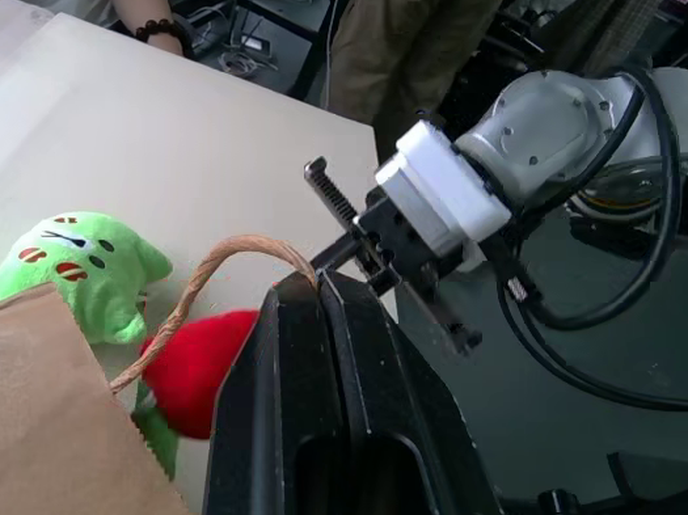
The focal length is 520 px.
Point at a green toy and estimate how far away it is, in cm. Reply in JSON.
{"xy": [98, 264], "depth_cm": 26.0}
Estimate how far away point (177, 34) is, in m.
0.766
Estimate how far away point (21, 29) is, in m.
0.478
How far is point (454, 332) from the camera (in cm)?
22.6
